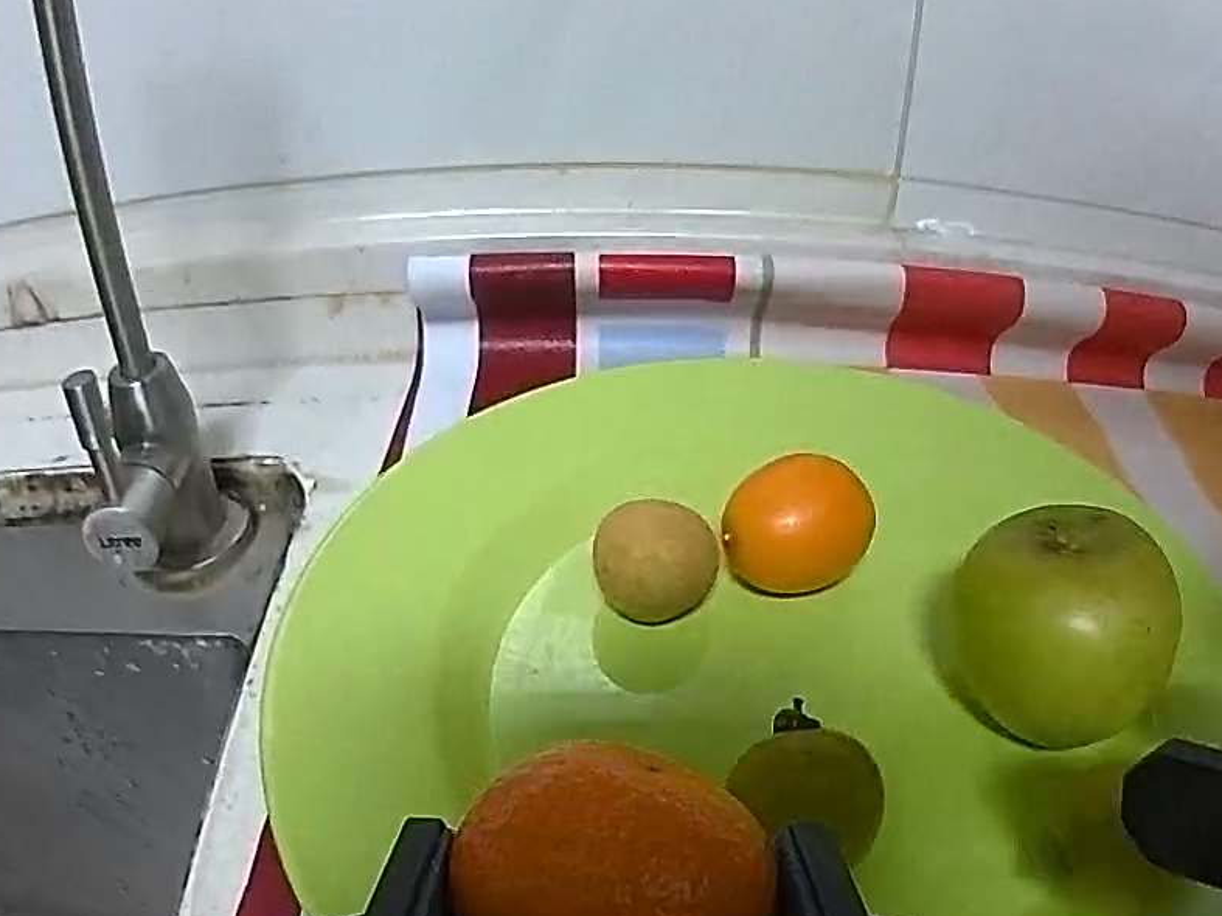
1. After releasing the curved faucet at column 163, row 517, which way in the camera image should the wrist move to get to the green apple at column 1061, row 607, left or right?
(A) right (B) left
(A) right
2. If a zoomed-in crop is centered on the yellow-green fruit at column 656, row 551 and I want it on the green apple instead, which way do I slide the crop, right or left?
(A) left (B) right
(B) right
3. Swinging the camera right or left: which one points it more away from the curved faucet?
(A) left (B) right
(B) right
